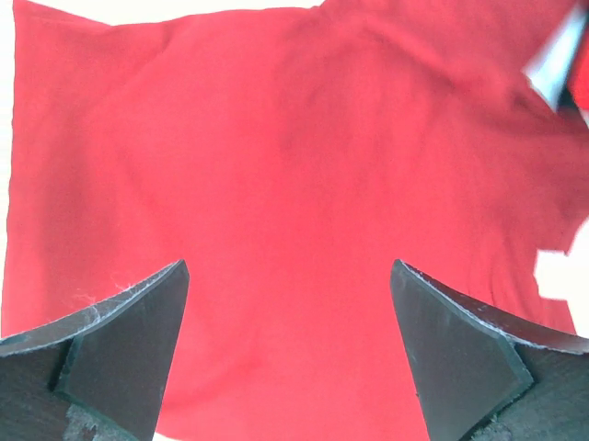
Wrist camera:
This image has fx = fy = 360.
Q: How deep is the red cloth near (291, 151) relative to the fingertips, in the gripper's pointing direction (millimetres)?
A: Looks like 207 mm.
